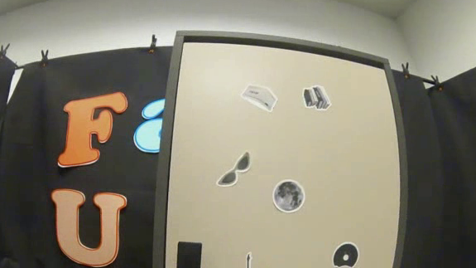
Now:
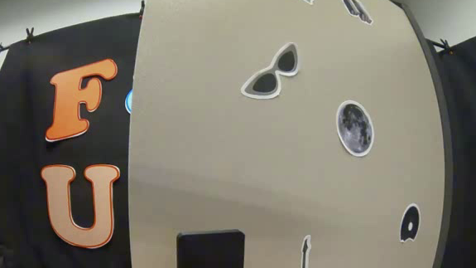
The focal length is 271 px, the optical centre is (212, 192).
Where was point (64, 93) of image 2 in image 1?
[76, 121]
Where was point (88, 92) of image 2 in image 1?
[100, 123]
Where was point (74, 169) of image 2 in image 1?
[84, 195]
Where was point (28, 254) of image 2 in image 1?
[34, 266]
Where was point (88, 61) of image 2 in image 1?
[100, 92]
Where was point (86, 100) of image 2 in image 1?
[97, 131]
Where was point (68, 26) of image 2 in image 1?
[82, 54]
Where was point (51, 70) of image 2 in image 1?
[65, 96]
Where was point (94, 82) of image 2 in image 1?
[106, 114]
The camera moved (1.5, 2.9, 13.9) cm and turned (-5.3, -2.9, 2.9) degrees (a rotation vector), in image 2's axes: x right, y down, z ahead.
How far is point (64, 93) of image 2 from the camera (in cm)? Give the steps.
Match in image 1: (76, 121)
Lens distortion: too large to triangulate
Estimated depth ≈ 74.5 cm
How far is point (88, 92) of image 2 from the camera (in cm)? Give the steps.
Match in image 1: (100, 123)
Lens distortion: too large to triangulate
Estimated depth ≈ 73.6 cm
